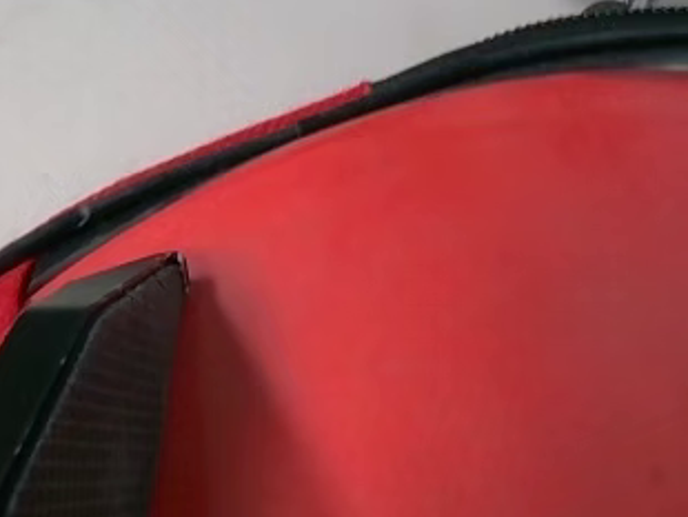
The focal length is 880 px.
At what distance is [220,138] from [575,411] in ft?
0.217

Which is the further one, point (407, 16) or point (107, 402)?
point (407, 16)

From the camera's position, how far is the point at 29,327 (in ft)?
0.260

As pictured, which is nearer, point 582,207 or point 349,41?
point 582,207

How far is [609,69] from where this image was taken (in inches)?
4.65

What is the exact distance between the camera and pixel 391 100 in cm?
12.5

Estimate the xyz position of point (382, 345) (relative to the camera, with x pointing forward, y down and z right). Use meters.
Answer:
(0.100, 0.010, 0.005)

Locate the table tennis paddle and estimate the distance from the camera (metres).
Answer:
[535, 342], 0.099 metres

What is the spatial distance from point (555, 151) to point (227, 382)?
0.163 ft

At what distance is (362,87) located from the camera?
13.1 cm

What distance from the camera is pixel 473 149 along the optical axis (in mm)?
112

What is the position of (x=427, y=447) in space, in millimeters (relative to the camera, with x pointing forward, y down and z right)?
(94, 20, 9)

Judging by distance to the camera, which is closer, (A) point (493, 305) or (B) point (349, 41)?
(A) point (493, 305)

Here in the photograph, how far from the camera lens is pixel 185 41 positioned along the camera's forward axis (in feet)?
0.491

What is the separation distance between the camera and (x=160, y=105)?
0.469ft

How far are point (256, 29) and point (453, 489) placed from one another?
90 millimetres

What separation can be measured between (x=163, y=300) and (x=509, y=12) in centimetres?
8.4

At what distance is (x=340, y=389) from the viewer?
98mm
